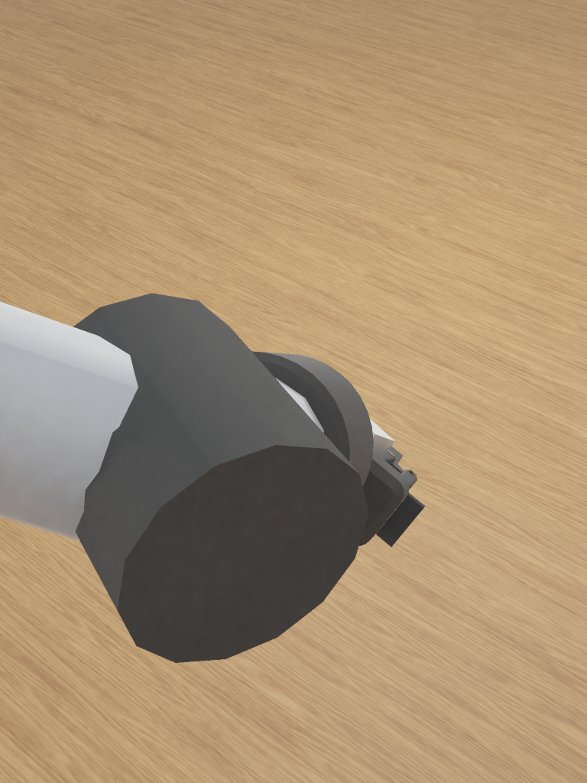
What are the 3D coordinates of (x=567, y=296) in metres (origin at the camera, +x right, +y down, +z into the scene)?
(0.650, -0.226, 2.586)

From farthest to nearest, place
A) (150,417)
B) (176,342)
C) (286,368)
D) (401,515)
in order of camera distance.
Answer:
(401,515) → (286,368) → (176,342) → (150,417)

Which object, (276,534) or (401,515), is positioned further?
(401,515)

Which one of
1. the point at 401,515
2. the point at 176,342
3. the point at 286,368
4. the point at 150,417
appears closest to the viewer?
the point at 150,417

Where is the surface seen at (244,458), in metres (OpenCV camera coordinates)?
(-0.013, 0.017, 0.277)

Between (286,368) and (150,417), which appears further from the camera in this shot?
(286,368)

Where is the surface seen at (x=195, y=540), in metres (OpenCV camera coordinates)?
(-0.026, 0.039, 0.285)

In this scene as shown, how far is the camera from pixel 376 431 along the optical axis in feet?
1.95

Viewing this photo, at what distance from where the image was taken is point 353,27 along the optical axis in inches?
161.16

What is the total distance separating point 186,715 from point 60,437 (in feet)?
4.66

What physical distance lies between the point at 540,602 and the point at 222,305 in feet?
3.53

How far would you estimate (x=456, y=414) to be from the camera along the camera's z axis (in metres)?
2.22

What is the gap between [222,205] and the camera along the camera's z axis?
2.94 meters

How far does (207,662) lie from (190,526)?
1.48 m

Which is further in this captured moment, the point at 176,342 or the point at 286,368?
the point at 286,368

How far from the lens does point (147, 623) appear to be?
11.56 inches

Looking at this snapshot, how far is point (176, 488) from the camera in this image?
0.27 meters

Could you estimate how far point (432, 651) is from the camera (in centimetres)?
173.1

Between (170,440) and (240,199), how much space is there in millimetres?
2731

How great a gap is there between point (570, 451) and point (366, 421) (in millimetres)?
1769

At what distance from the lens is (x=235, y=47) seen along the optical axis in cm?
390.2

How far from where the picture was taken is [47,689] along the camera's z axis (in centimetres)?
166.4

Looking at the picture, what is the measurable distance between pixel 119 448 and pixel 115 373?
0.02 m
